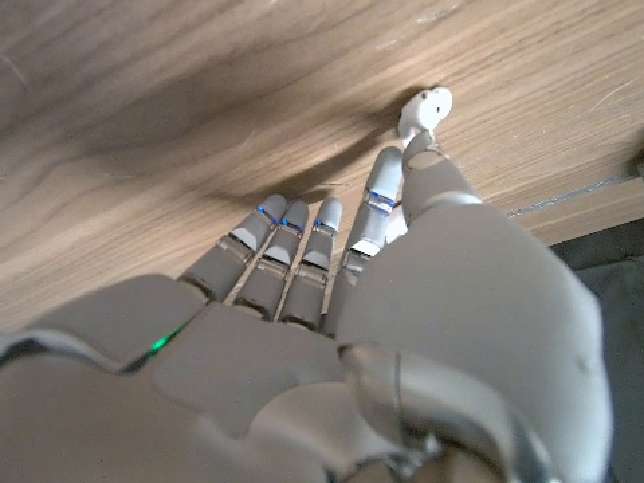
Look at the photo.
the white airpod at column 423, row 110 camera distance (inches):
5
